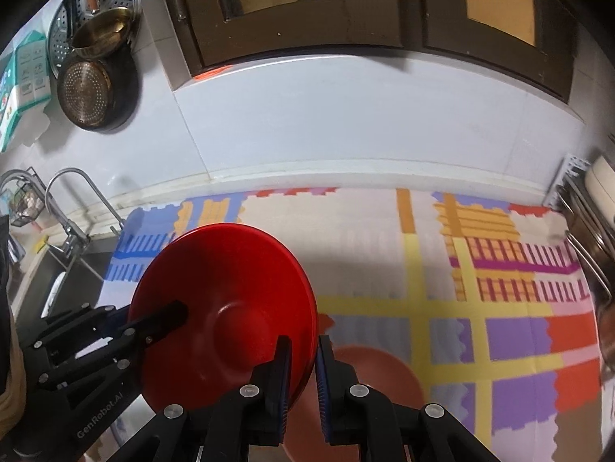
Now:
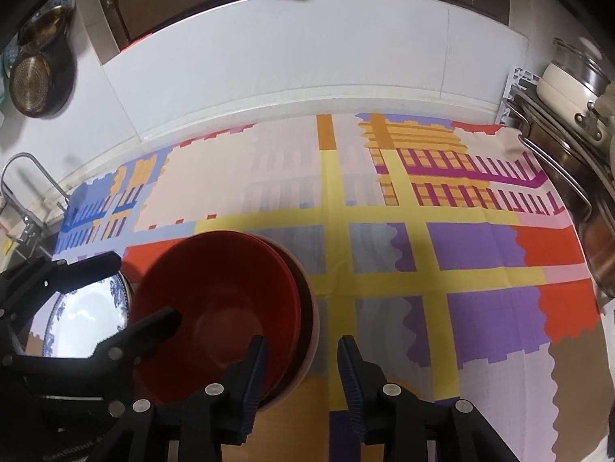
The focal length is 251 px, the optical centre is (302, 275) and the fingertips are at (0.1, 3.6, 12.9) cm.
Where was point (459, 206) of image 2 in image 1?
[509, 301]
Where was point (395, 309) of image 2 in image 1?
[456, 393]
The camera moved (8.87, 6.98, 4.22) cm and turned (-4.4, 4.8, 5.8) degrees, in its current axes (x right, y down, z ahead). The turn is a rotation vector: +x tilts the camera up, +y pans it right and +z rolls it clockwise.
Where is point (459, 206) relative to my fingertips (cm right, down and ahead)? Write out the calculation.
Match in image 1: (509, 301)
Lens distortion: too large to triangulate
Depth by eye ≈ 25.0 cm
Right of the camera ≈ 18.9 cm
Down from the camera ≈ -8.2 cm
Offset = (right, down, depth) - fingertips = (18.9, -8.2, 25.0) - (0.1, 3.6, 12.9) = (18.8, -11.8, 12.1) cm
Between the fingers? no
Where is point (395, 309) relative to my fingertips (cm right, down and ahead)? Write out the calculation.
Match in image 1: (456, 393)
Lens distortion: too large to triangulate
Depth by eye ≈ 20.6 cm
Right of the camera ≈ 8.1 cm
Down from the camera ≈ 2.9 cm
Offset = (right, down, depth) - fingertips = (8.1, 2.9, 20.6) - (0.1, 3.6, 12.9) = (8.0, -0.7, 7.7) cm
Between the fingers? no
